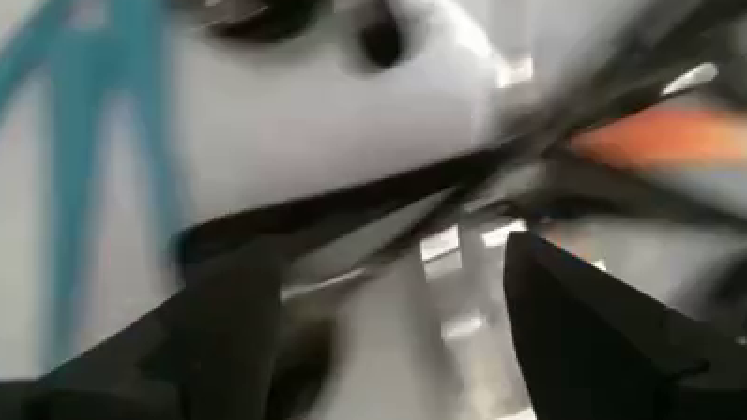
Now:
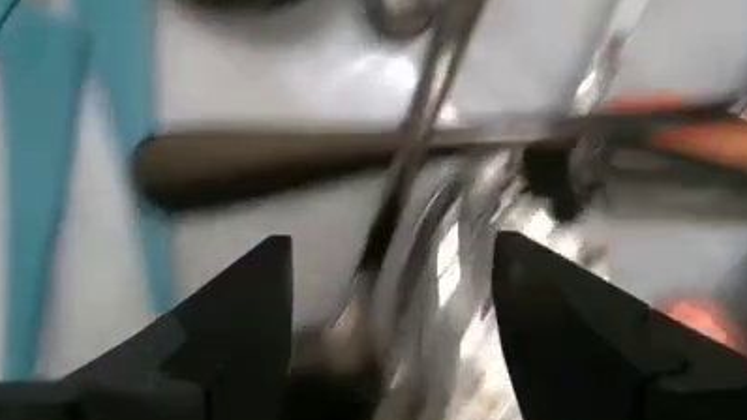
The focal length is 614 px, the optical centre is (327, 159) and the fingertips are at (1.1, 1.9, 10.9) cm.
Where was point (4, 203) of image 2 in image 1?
[49, 184]
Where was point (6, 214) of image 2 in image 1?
[51, 194]
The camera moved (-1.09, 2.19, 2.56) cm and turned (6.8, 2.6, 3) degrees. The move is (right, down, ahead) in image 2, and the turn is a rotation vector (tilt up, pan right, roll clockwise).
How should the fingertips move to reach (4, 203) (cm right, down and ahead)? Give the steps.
Match in image 1: (49, 184)
Lens distortion: small
Corrected for the turn = (49, 184) rotated by (-6.8, -2.6, -3) degrees = (14, 275)
Parallax in y = 275 - 203 = 72 px
Pixels from centre = 275 - 159 = 116 px
Depth = (focal length * move down - pixels from centre * move ahead) / parallax = (614 * 2.19 - 116 * 2.56) / 72 = (1344.66 - 296.96) / 72 = 1047.7 / 72 = 14.6 cm
Right of the camera = (x - centre x) * depth / focal length = (4 - 327) * 14.6 / 614 = -7.7 cm
Down from the camera = (y - centre y) * depth / focal length = (203 - 159) * 14.6 / 614 = 1.0 cm
From the fingertips = (right, down, depth) - fingertips = (-7.7, 1.0, 14.6) - (1.1, 1.9, 10.9) = (-8.8, -0.9, 3.7) cm
Between the fingers? no
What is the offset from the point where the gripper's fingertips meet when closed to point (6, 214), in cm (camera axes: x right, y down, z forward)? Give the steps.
Match in image 1: (51, 194)
Lens distortion: small
Corrected for the turn = (51, 194) rotated by (-6.8, -2.6, -3) degrees = (16, 285)
Parallax in y = 285 - 214 = 71 px
Pixels from centre = 285 - 159 = 126 px
Depth = (focal length * move down - pixels from centre * move ahead) / parallax = (614 * 2.19 - 126 * 2.56) / 71 = (1344.66 - 322.56) / 71 = 1022.1 / 71 = 14.4 cm
Right of the camera = (x - centre x) * depth / focal length = (6 - 327) * 14.4 / 614 = -7.5 cm
Down from the camera = (y - centre y) * depth / focal length = (214 - 159) * 14.4 / 614 = 1.3 cm
From the fingertips = (right, down, depth) - fingertips = (-7.5, 1.3, 14.4) - (1.1, 1.9, 10.9) = (-8.6, -0.6, 3.5) cm
Between the fingers? no
